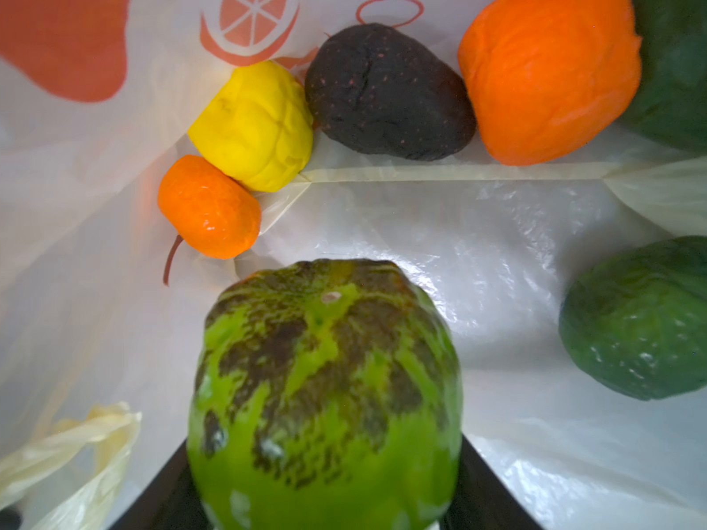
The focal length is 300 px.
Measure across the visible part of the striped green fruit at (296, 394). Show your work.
Real size ≈ 6.2 cm
Endpoints: (193, 394), (461, 394)
Size in pixels = 461 − 193 = 268 px
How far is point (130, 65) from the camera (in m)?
0.092
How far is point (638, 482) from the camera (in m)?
0.177
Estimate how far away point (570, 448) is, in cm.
18.4
